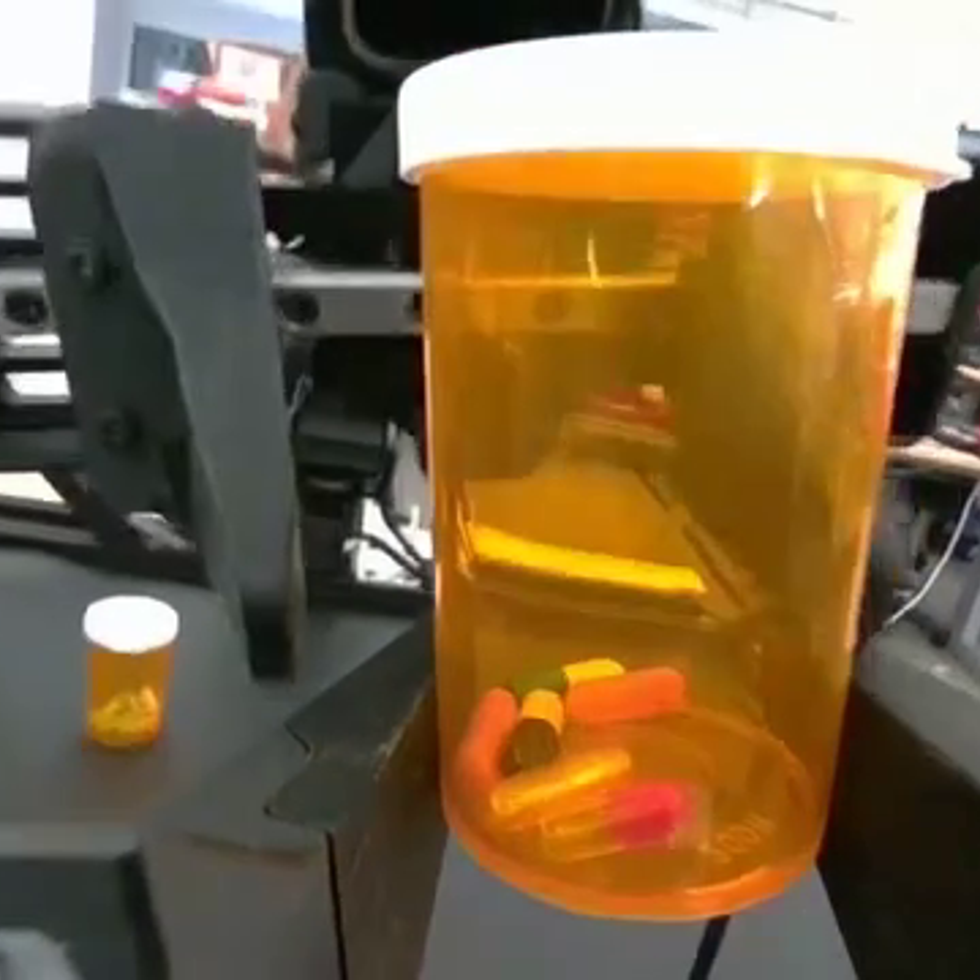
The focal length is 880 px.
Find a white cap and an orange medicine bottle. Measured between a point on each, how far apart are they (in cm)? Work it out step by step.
White cap: at (809, 93), depth ~ 6.3 cm
Orange medicine bottle: at (671, 216), depth ~ 6.6 cm
Offset across the image ~ 1.2 cm
Depth offset = 6.6 - 6.3 = 0.3 cm
Total distance = sqrt(offset across the image**2 + depth offset**2) = sqrt(1.2**2 + 0.3**2) = 1.2 cm
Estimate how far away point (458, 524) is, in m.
0.080
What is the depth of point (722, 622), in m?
0.076
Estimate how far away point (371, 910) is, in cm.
6.7
